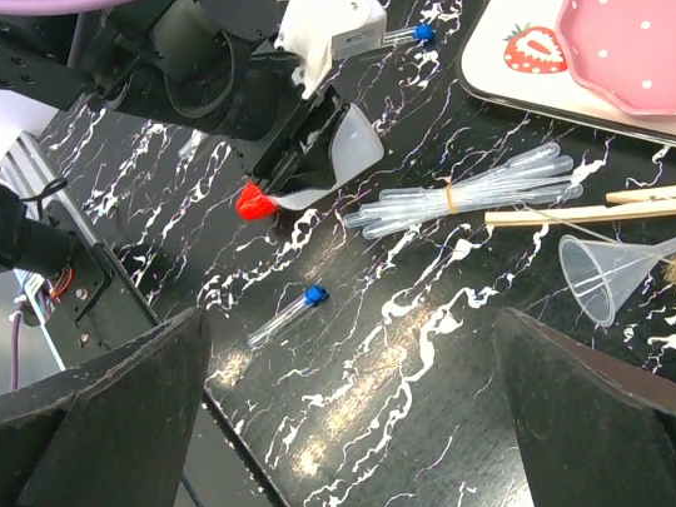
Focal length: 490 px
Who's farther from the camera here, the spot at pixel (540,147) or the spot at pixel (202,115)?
the spot at pixel (540,147)
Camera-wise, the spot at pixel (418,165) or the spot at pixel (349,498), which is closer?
the spot at pixel (349,498)
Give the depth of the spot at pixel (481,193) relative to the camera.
approx. 0.370 metres
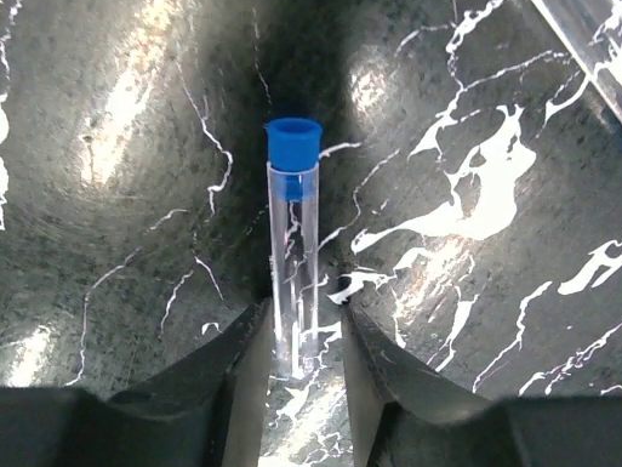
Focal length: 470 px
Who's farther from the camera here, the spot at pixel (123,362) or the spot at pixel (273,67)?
the spot at pixel (123,362)
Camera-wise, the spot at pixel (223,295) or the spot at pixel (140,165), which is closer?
the spot at pixel (140,165)
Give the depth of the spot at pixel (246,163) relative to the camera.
approx. 0.125 metres
